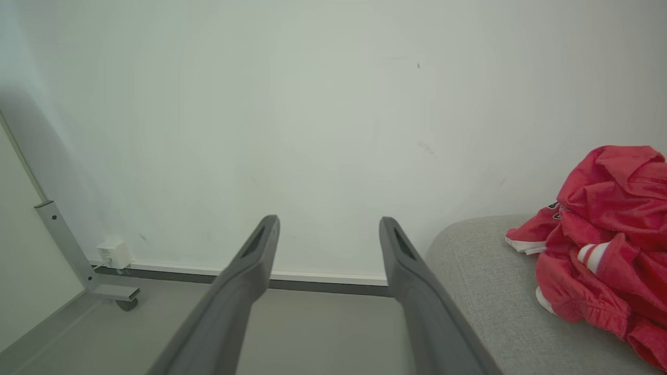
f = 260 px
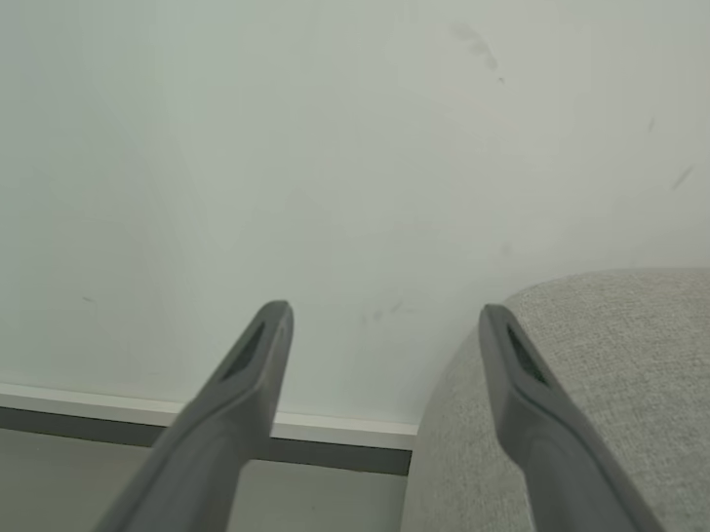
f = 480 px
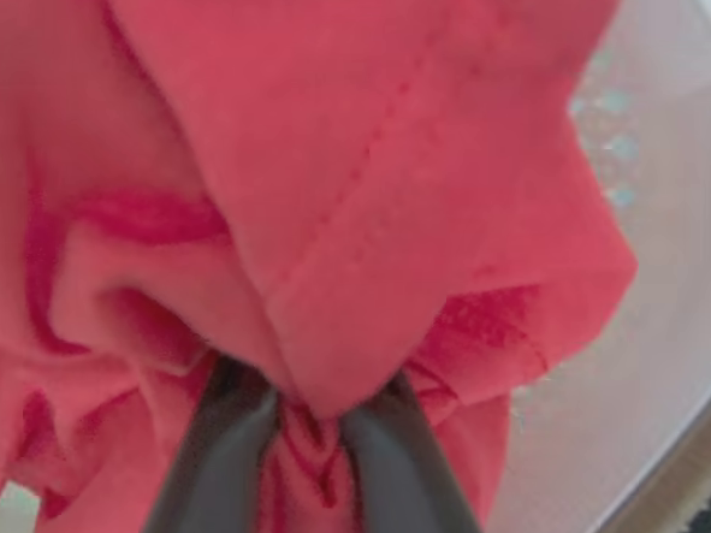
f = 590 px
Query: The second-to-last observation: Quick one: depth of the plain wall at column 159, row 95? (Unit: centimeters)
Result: about 34.7 cm
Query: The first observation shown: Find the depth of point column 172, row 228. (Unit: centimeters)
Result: about 77.8 cm
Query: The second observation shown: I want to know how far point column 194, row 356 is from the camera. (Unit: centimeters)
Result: about 48.1 cm
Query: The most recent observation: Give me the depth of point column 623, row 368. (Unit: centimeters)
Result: about 17.2 cm
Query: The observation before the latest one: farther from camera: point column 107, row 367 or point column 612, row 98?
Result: point column 107, row 367
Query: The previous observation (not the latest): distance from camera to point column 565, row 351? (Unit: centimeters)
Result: about 18.3 cm
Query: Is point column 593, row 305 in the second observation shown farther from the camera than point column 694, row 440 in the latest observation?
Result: yes
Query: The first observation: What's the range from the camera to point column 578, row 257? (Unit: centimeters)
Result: about 22.1 cm
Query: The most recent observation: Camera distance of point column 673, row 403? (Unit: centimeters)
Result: about 15.8 cm
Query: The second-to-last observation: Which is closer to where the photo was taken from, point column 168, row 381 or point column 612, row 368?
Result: point column 612, row 368
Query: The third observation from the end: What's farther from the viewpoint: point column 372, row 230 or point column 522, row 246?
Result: point column 372, row 230
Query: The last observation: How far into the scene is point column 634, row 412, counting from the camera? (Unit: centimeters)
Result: about 16.3 cm
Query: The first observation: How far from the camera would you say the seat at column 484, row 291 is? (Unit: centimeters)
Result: about 30.6 cm
